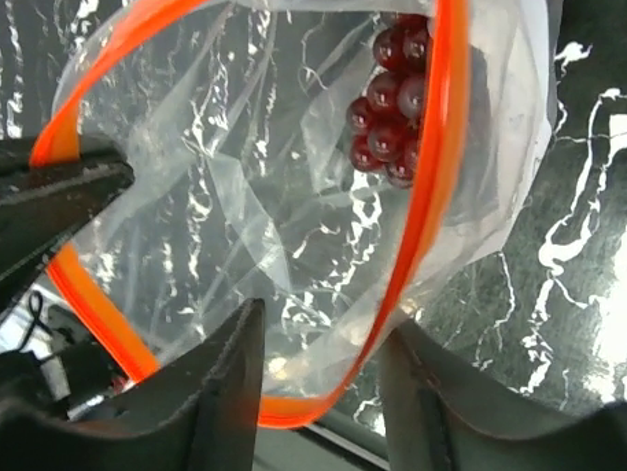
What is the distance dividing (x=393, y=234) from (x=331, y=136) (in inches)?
3.13

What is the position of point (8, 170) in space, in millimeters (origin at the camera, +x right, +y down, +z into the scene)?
(-76, -16, 134)

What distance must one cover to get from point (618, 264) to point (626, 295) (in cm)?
1.8

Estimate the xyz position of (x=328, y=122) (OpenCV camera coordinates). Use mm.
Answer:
(10, -77, 370)

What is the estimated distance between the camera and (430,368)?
0.094m

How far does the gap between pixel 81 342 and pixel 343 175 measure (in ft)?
1.219

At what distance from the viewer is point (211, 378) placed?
0.090 meters

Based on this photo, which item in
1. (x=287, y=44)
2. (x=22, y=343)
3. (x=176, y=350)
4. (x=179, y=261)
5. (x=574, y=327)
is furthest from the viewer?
(x=22, y=343)

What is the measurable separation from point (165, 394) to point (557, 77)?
27.8 cm

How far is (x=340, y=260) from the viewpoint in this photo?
39.4cm

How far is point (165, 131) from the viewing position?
0.462 metres

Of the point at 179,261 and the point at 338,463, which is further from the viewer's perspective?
the point at 179,261

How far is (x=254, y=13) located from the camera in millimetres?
384

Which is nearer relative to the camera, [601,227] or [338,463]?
[601,227]

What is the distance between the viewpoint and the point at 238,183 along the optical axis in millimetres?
431

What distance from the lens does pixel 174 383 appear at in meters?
0.088

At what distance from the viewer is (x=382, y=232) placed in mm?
369

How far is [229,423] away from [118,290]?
50.1cm

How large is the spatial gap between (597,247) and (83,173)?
0.879ft

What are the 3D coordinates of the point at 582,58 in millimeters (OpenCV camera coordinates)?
(141, -93, 277)

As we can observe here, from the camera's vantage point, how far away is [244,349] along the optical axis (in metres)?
0.110

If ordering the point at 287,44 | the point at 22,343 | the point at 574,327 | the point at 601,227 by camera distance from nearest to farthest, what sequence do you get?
the point at 601,227
the point at 574,327
the point at 287,44
the point at 22,343

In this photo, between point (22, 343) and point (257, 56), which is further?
point (22, 343)
